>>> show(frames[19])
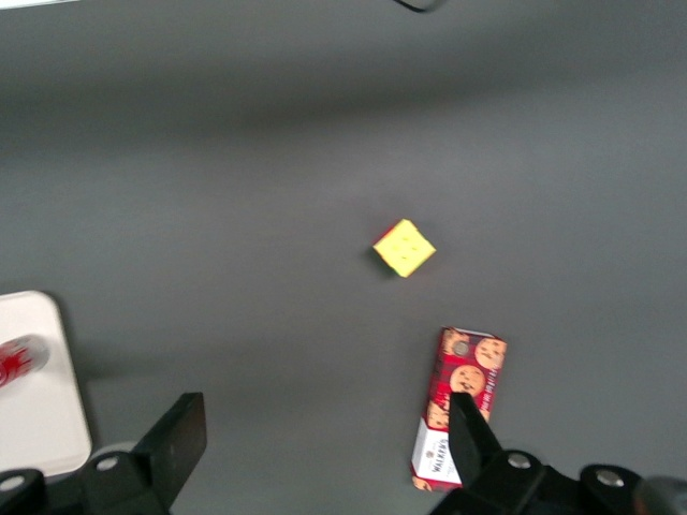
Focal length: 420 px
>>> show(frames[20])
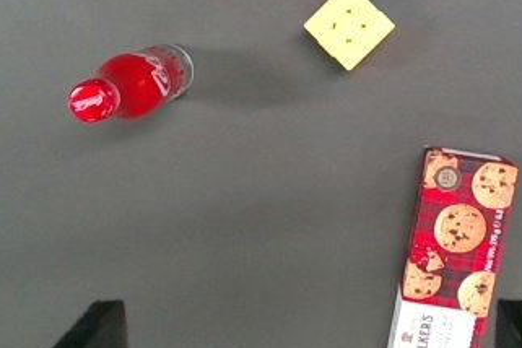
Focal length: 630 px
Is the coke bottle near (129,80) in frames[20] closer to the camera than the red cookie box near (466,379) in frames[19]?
yes
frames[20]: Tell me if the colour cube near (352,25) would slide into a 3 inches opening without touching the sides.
yes
